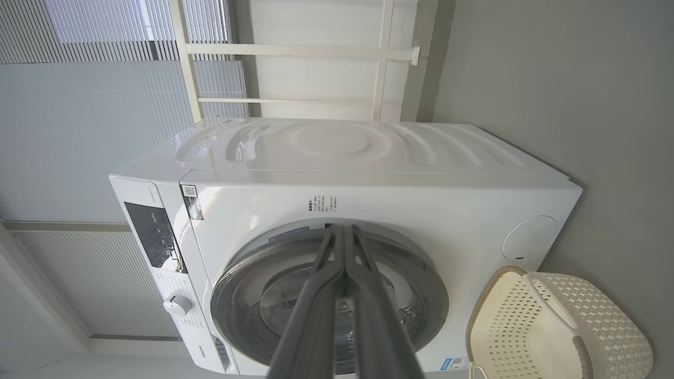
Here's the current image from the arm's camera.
The camera is separated from the surface at <319, 96> by 1126mm.
The straight-line distance between the basket at <605, 321> and the door at <426, 284> is 239mm.
In the real scene, the surface at <204, 69> and the surface at <425, 336> are separated by 1192mm, point to point.
